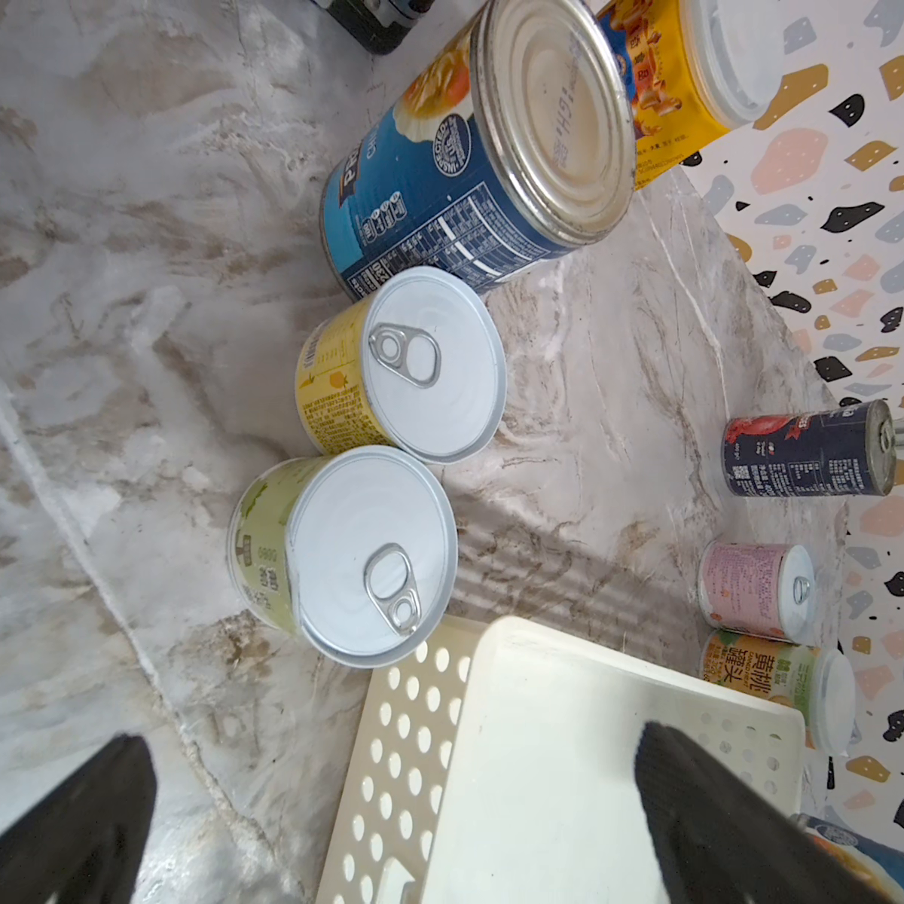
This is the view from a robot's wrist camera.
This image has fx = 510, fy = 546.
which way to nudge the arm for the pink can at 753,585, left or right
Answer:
right
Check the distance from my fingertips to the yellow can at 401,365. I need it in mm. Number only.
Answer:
133
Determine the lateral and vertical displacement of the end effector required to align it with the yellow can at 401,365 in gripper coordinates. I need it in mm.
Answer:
right by 2 / up by 33
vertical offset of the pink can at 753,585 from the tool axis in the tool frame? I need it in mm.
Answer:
down by 177
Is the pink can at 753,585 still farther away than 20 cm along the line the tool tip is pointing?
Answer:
Yes
